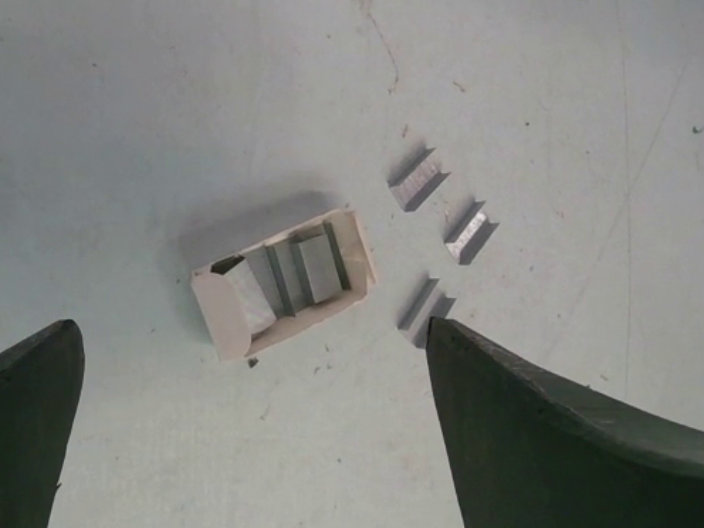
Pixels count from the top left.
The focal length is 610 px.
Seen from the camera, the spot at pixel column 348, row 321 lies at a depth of 23.2 centimetres.
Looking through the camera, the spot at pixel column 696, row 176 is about 37.9 centimetres away.
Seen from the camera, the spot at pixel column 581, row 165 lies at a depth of 31.6 centimetres.
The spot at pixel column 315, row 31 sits 22.4 centimetres from the camera.
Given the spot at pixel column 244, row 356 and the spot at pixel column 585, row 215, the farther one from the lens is the spot at pixel column 585, row 215.
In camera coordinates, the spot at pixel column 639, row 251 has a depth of 34.4 centimetres.
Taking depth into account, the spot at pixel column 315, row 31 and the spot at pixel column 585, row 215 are 16.8 centimetres apart.
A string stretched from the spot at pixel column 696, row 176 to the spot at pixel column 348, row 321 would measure 25.5 centimetres.
